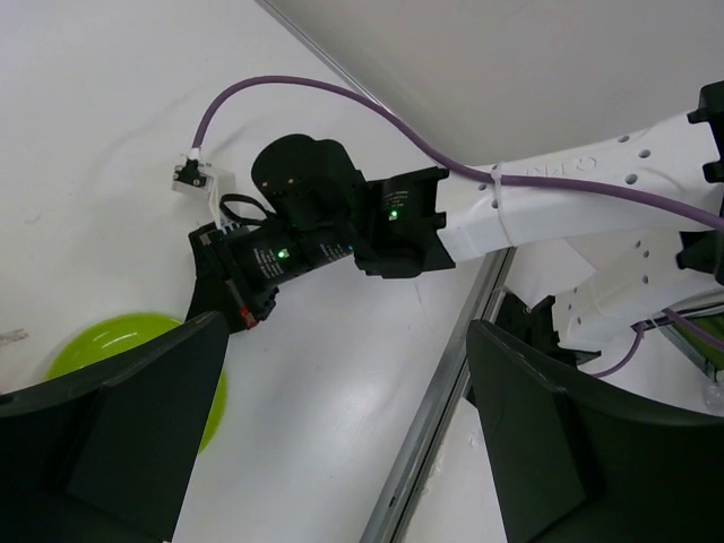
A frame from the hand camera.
1. What's the camera depth reading for the spot at column 658, row 255?
Approx. 36.3 cm
2. Find the distance between the spot at column 680, row 351 and the camera.
Approx. 85.6 cm
3. Taking the spot at column 477, row 342 as the closer one, how much farther is the spot at column 174, row 188?
Approx. 26.5 cm
4. What's the camera depth reading for the spot at column 203, row 526?
Approx. 39.6 cm
5. Say how far the spot at column 680, row 351 is from the spot at column 477, row 342.
Approx. 93.7 cm
